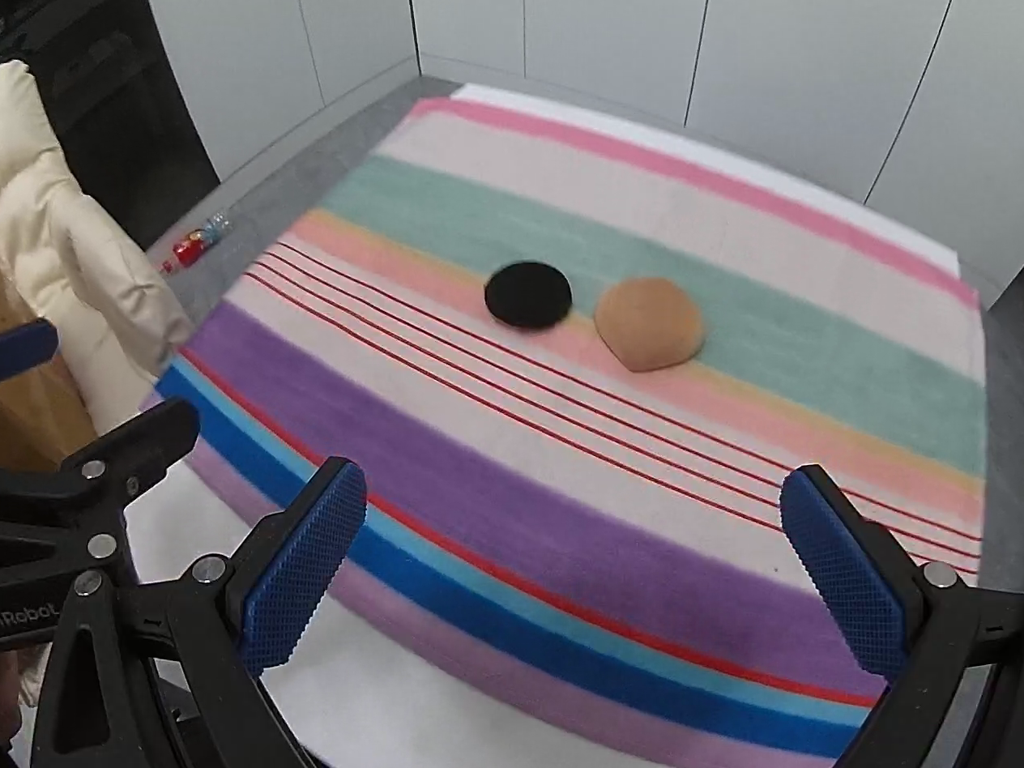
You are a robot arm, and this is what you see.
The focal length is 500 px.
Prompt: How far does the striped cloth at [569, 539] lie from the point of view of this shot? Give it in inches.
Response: 9.3

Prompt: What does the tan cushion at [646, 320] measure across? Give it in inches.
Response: 2.5

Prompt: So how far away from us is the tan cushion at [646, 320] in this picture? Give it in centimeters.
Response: 30.2

